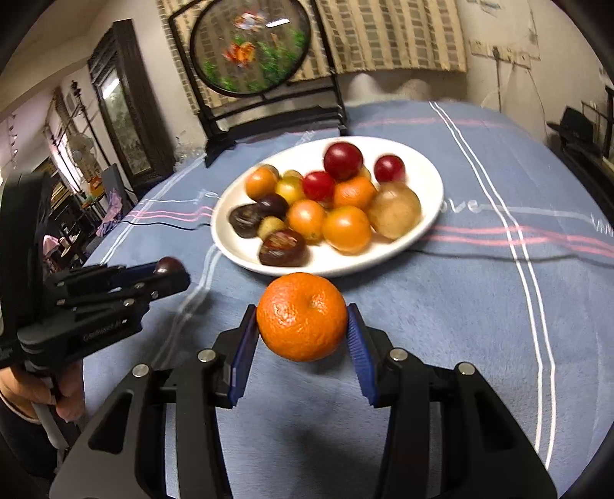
distance from camera to the surface at [236, 330]: 94 millimeters.
d(the surface at [333, 198], the surface at [212, 148]): 472 millimeters.
the surface at [302, 195] distance from lens: 243 millimeters.
the surface at [274, 176] → the surface at [236, 330] length: 202 millimeters.
nearer the camera, the surface at [428, 150] or the surface at [333, 198]: The surface at [333, 198].
